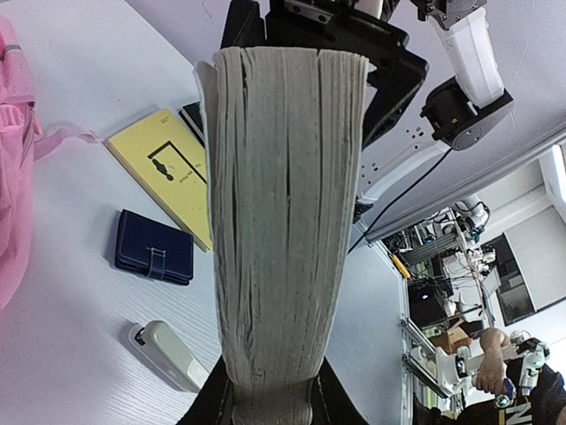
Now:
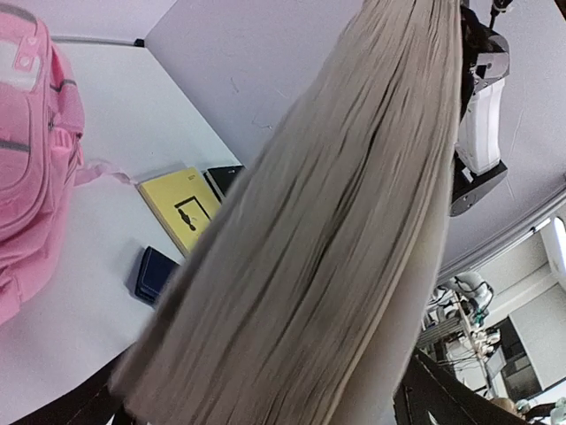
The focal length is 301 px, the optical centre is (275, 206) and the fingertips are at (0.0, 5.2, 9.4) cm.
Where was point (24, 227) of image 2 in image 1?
out of view
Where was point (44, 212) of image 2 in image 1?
[2, 208]
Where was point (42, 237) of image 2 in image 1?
[5, 237]
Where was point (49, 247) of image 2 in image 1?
[16, 242]
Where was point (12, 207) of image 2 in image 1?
out of view
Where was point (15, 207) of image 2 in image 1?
out of view
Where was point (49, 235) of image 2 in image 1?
[13, 230]
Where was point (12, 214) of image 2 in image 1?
out of view
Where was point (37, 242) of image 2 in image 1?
[0, 246]
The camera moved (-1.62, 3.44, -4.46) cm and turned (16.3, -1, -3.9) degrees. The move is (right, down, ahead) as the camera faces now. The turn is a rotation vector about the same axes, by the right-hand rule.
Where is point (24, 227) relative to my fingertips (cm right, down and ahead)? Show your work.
In image 1: out of view, so can't triangulate
Estimated depth ≈ 20.1 cm
Right of the camera ≈ -22.1 cm
Down from the camera ≈ 1.8 cm
Offset = (right, down, depth) - fingertips = (-22.1, 1.8, 20.1) - (0.0, 5.2, 9.4) = (-22.1, -3.4, 10.7) cm
Between the fingers? no
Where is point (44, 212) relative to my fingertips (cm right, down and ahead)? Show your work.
In image 1: (2, 208)
Lens distortion: too large to triangulate
Estimated depth ≈ 23.2 cm
Right of the camera ≈ -22.3 cm
Down from the camera ≈ 0.5 cm
Offset = (right, down, depth) - fingertips = (-22.3, 0.5, 23.2) - (0.0, 5.2, 9.4) = (-22.3, -4.7, 13.8) cm
Between the fingers? no
